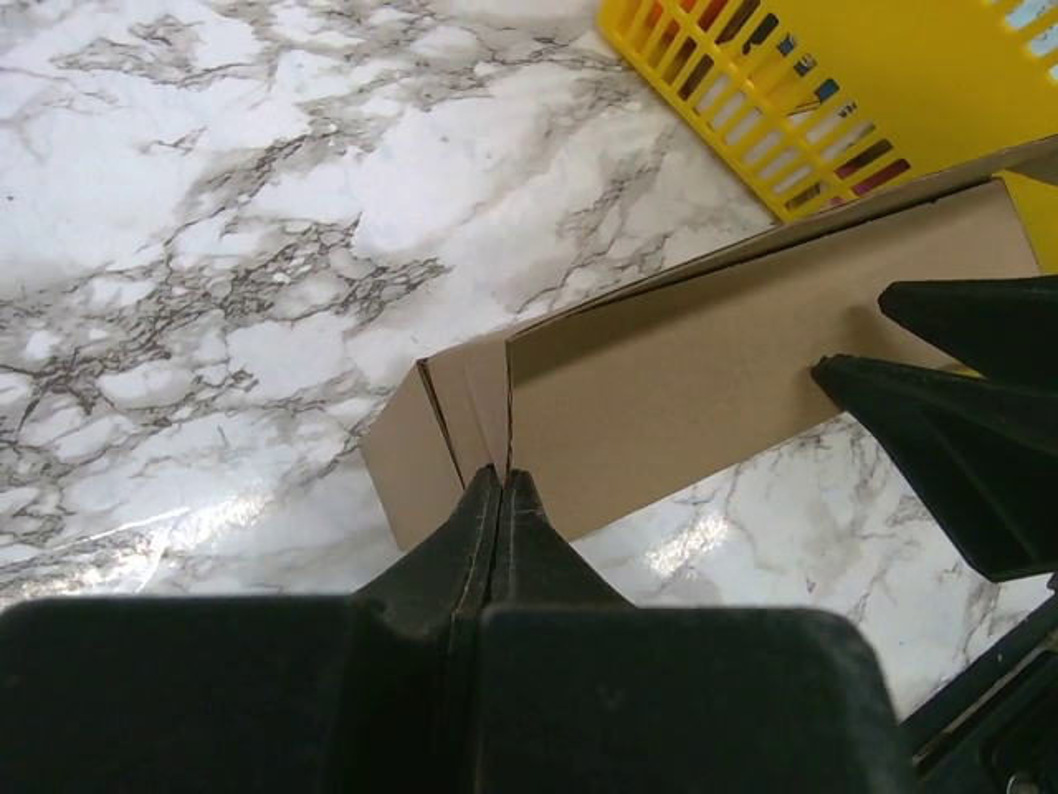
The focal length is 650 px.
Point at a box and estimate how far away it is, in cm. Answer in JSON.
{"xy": [625, 396], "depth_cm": 18.8}
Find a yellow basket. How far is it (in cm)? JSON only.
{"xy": [835, 100], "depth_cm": 35.4}
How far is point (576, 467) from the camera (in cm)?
18.0
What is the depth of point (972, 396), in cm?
17.0
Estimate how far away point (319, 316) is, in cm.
34.4
